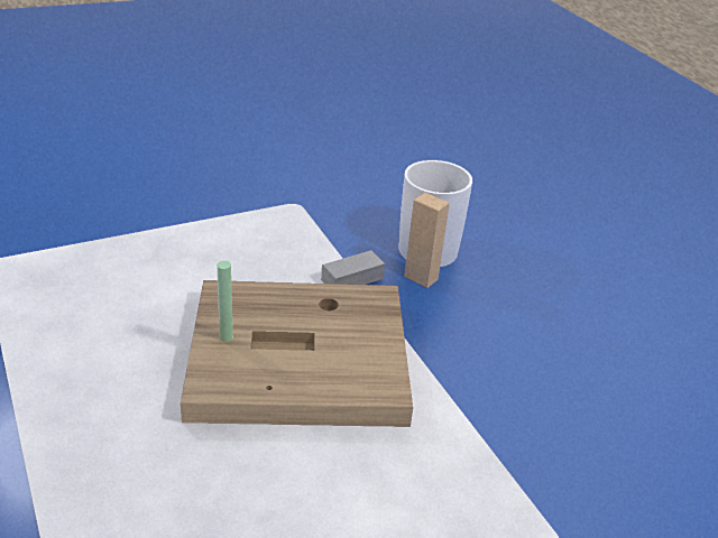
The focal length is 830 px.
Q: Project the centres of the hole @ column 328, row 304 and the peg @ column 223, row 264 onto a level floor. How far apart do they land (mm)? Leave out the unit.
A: 88
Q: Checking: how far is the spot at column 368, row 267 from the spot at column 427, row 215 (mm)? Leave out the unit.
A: 69
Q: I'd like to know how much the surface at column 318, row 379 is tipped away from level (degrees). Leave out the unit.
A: 0
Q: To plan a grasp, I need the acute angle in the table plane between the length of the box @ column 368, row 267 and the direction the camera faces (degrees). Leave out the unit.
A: 56
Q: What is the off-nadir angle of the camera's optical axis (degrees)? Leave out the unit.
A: 54
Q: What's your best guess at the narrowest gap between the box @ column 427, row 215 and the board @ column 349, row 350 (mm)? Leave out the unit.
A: 38
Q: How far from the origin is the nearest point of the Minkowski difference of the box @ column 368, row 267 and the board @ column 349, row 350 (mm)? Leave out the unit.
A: 10
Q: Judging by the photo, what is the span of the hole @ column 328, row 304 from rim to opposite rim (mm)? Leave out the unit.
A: 16
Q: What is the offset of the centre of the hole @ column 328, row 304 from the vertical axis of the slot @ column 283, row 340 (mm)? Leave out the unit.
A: 57
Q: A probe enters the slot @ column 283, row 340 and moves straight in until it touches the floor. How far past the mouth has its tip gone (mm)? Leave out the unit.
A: 10
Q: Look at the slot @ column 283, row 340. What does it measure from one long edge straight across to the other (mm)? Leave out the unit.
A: 20
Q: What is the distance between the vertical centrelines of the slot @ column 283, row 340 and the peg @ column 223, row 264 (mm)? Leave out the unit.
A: 42
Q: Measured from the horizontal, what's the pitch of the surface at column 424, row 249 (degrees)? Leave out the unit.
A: 90
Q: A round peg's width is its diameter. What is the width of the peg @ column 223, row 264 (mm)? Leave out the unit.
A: 10
